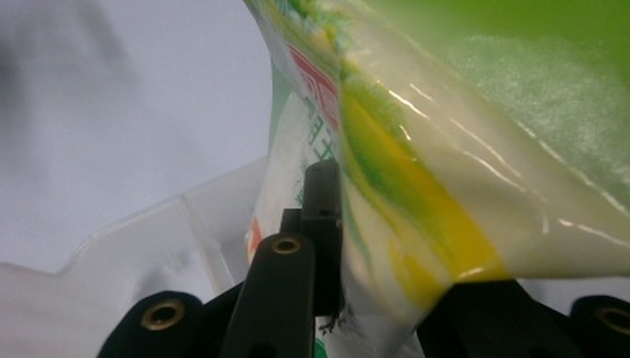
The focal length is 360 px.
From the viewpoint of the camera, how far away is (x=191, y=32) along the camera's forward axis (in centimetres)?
33.9

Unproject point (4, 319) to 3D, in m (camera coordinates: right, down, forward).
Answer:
(-0.104, 0.047, 0.119)

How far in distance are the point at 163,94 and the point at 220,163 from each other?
0.092m

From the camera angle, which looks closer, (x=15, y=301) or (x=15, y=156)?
(x=15, y=301)

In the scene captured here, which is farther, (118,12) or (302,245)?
(118,12)

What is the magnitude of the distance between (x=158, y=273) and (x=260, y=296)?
174mm

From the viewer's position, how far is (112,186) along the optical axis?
0.244 meters

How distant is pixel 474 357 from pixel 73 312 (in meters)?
0.164

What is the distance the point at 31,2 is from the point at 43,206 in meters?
0.269

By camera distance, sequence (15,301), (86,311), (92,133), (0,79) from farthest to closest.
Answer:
(0,79), (92,133), (86,311), (15,301)

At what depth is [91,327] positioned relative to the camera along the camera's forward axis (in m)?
0.162

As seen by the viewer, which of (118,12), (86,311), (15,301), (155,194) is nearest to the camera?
(15,301)

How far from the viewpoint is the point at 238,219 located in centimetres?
21.7

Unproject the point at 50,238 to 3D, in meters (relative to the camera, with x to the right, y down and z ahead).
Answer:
(-0.166, 0.038, 0.223)

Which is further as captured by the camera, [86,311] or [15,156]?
[15,156]

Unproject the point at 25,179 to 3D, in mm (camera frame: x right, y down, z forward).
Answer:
(-203, 1, 248)

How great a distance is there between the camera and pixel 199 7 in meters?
0.362

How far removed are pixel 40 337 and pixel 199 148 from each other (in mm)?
154

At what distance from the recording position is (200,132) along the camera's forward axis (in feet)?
0.883

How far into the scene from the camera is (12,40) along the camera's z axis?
0.335 metres

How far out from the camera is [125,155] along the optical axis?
0.849 ft

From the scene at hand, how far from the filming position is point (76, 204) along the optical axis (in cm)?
23.7

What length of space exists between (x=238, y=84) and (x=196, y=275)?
161mm
